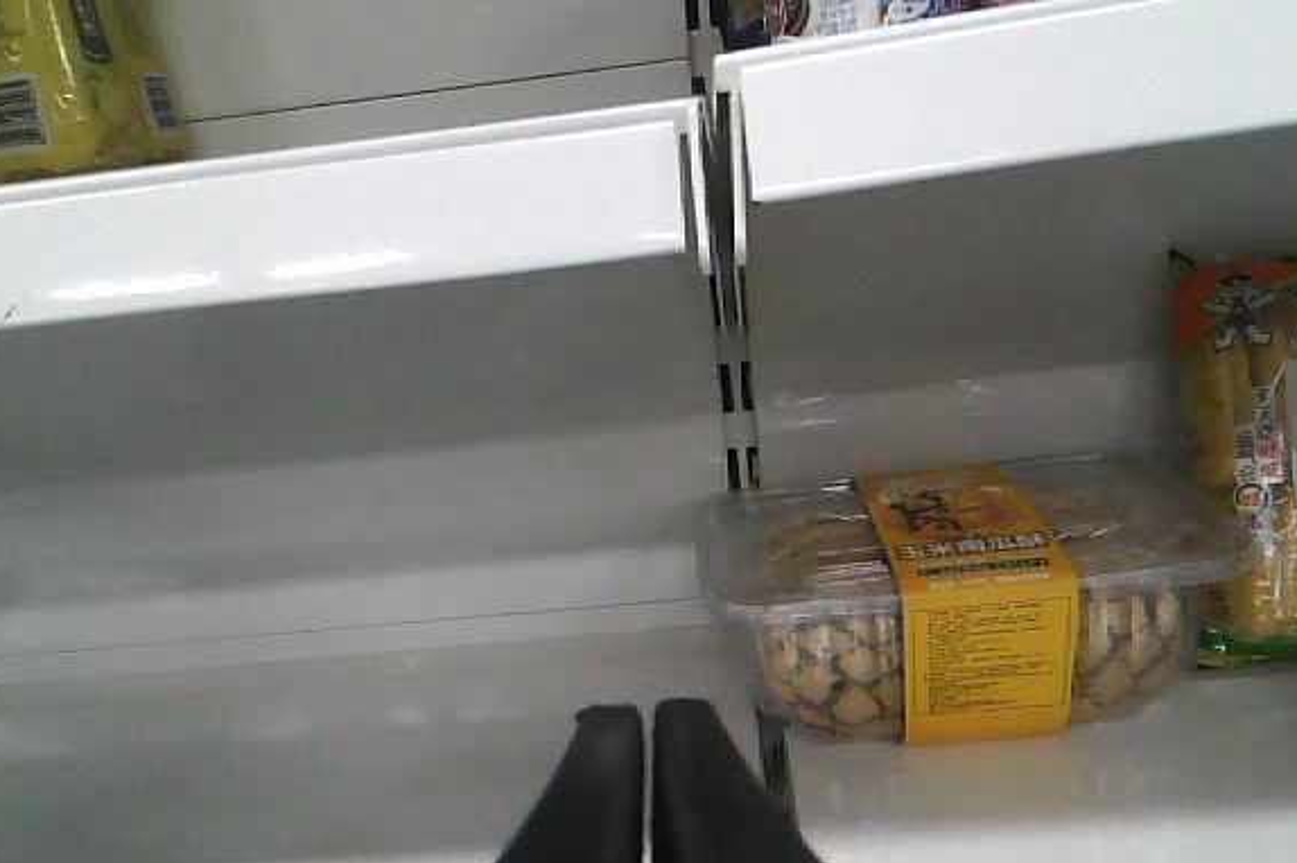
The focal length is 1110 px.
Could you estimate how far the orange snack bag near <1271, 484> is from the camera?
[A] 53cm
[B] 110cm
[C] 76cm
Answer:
A
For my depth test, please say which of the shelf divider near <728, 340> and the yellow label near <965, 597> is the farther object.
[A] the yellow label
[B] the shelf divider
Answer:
B
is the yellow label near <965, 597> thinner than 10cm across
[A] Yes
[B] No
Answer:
A
